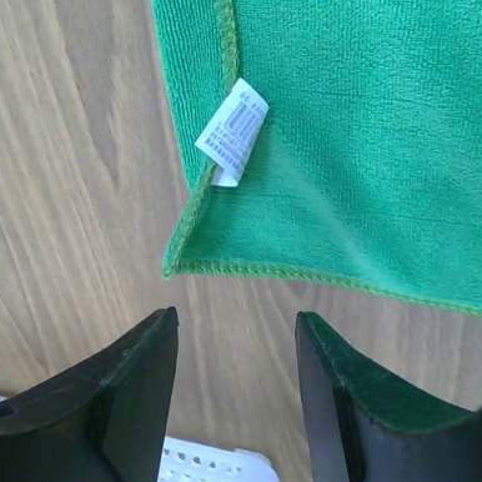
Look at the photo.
fingers closest to the white label @ (227, 139) or the green towel @ (452, 155):
the white label
